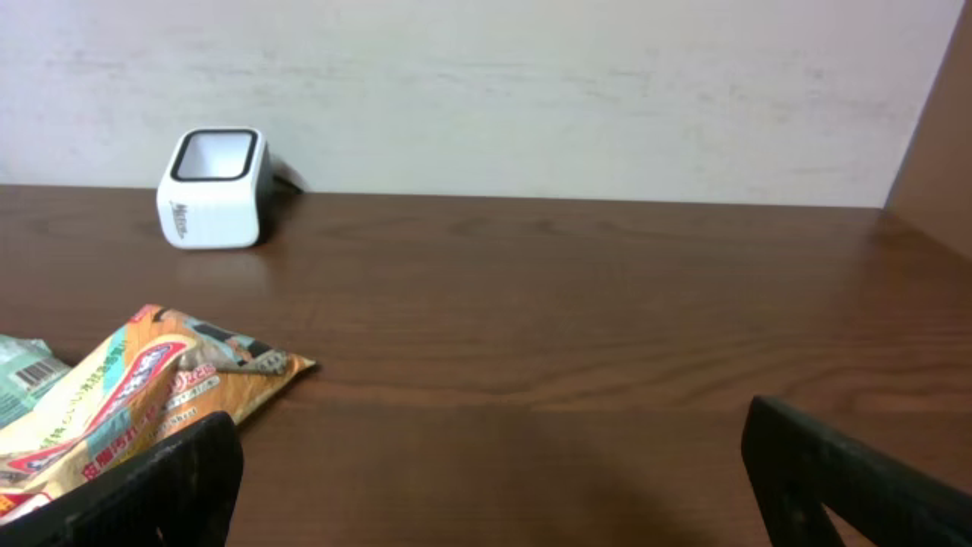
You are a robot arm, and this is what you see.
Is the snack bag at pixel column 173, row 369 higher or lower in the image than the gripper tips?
Higher
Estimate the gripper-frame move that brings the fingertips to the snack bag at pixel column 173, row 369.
0.176m to the left; 0.096m down; 0.157m forward
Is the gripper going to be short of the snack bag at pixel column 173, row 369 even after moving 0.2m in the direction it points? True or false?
False
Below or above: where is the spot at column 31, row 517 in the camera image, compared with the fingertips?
Below
